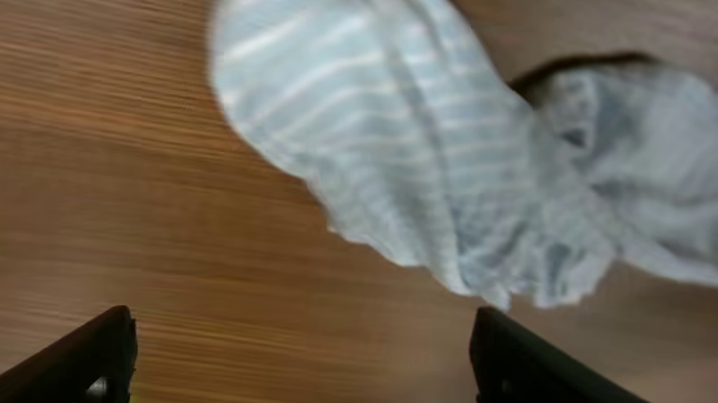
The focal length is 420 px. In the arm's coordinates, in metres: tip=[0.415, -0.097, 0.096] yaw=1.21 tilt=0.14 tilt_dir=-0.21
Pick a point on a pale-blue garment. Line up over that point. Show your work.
Pale-blue garment: pixel (364, 94)
Going straight down, the gripper lands at: (301, 119)
Gap right in the image ~ 0.018 m
Gap up in the image ~ 0.034 m
Image right, in the arm's axes = (cos(yaw), sin(yaw)) = (cos(1.21), sin(1.21)) = (0.353, 0.936)
Image up, in the arm's axes = (-sin(yaw), cos(yaw)) = (-0.936, 0.353)
Move = gap right * image right + gap up * image up = 0.018 * (0.353, 0.936) + 0.034 * (-0.936, 0.353) = (-0.025, 0.029) m
Target = tip + move = (0.415, -0.097) + (-0.025, 0.029) = (0.390, -0.068) m
Distance to move = sqrt((-0.025)**2 + 0.029**2) = 0.038 m
Lined up before moving (within 0.02 m)? 0.038 >= 0.02, so no
